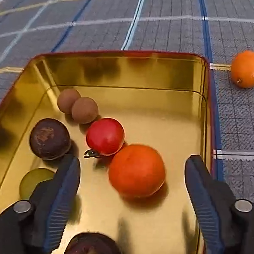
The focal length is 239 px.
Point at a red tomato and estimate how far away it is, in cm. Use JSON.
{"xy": [105, 136], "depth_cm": 18.2}
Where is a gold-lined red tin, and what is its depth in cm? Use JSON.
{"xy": [134, 64], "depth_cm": 21.4}
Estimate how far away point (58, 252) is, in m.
0.147
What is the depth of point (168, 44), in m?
0.289
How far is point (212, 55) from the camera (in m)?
0.265
